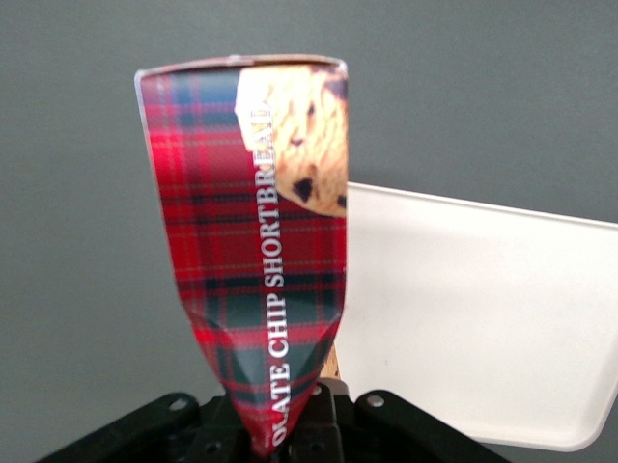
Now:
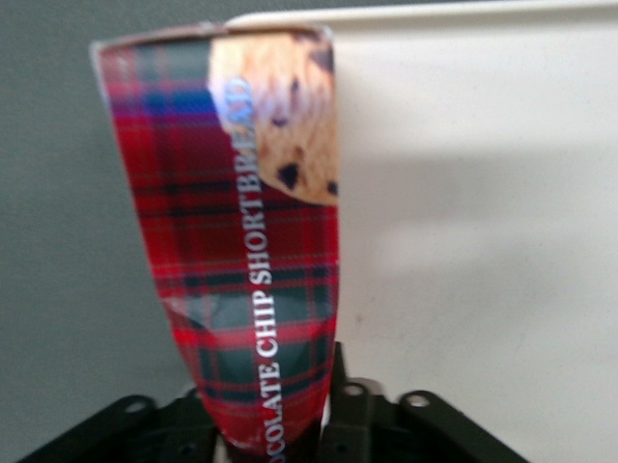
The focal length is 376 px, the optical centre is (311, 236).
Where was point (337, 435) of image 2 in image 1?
on the gripper
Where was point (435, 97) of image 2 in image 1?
[393, 214]
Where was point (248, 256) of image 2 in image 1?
moved
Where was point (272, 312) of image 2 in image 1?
moved
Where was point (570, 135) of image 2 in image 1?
[440, 236]
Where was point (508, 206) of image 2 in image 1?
[415, 259]
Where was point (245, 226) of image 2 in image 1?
moved
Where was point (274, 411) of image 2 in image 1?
moved
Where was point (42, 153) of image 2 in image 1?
hidden
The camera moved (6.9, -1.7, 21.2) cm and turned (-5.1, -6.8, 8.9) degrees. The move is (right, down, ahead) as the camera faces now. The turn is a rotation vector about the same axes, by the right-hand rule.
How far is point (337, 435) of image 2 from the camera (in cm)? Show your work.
Match in image 1: it moves with the camera, so can't triangulate
Depth by eye ≈ 8.8 cm
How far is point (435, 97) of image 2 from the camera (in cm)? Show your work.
Match in image 1: (393, 214)
Lens distortion: small
Without the rotation = (393, 214) rotated by (5.1, 6.8, -8.9) degrees = (435, 162)
Disparity in y = 162 - 97 = 65 px
Pixels from centre = 162 - 236 = -74 px
Depth = (focal length * move down - pixels from centre * move ahead) / disparity = (376 * (-1.7) - (-74) * 21.2) / 65 = (-639.2 - (-1568.8)) / 65 = 929.6 / 65 = 14.3 cm
